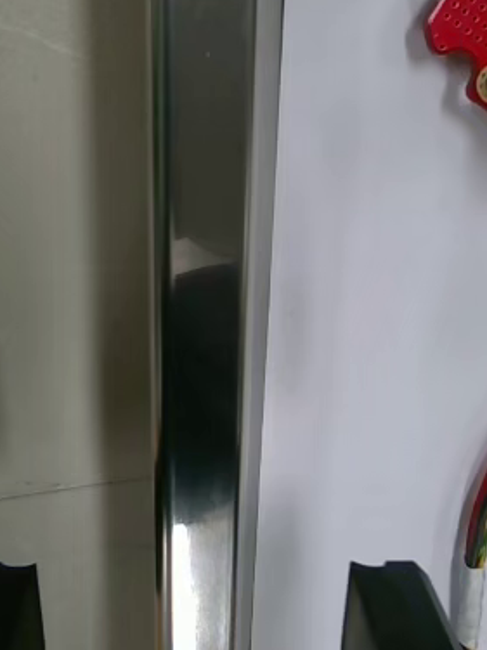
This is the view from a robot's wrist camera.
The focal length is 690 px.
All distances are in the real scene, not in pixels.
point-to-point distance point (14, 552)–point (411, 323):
8.4cm
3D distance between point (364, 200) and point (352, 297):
1.8cm
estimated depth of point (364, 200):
11.7cm
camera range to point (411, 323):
13.1cm
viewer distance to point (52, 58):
9.3cm
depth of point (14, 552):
12.7cm
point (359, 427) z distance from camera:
13.8cm
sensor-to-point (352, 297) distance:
12.5cm
